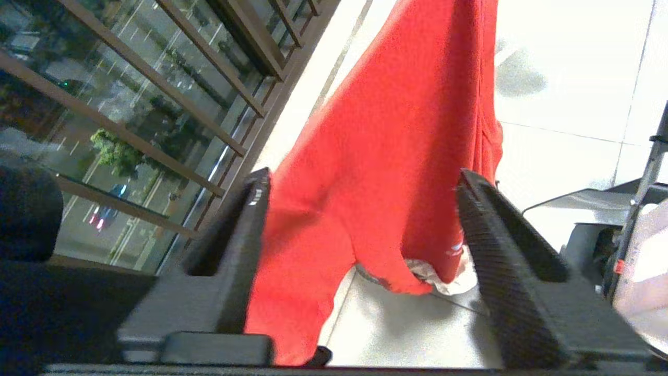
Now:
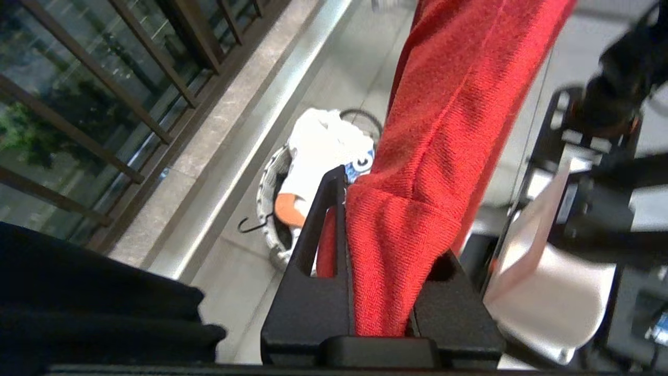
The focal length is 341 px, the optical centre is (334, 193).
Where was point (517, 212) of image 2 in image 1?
[650, 203]
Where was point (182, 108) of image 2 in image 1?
[252, 118]
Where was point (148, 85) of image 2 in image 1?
[217, 99]
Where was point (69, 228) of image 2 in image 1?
[163, 244]
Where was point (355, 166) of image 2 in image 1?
hidden
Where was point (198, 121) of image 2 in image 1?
[267, 130]
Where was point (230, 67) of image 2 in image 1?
[292, 71]
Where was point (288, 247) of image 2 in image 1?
hidden
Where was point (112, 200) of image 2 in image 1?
[197, 214]
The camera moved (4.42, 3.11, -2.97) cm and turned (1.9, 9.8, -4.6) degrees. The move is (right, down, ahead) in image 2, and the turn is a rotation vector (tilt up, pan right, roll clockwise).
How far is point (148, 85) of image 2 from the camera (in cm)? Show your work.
Match in image 1: (217, 99)
Lens distortion: small
Without the rotation = (217, 99) rotated by (-1.9, -9.8, 4.6) degrees = (157, 92)
Parallax in x = 157 − 148 = 9 px, too small to triangulate
Estimated depth ≈ 84.4 cm
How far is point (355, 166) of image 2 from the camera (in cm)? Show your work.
Match in image 1: hidden, so can't triangulate
Estimated depth ≈ 81.1 cm
